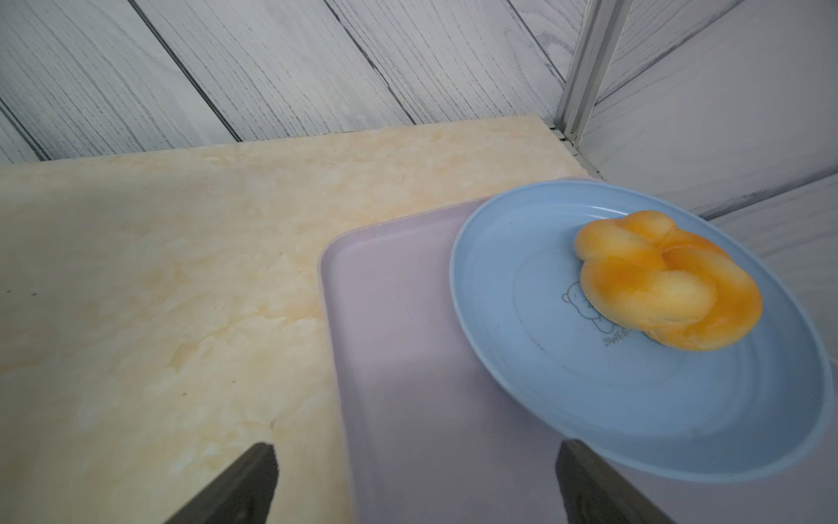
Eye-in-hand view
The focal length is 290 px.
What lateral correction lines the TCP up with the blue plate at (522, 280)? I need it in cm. Right by 7.3 cm
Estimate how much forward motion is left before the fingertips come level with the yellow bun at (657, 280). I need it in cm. About 8.1 cm
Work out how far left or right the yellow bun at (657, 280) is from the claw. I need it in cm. Right by 13.1 cm
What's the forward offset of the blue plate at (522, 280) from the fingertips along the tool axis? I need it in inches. About 4.7 in
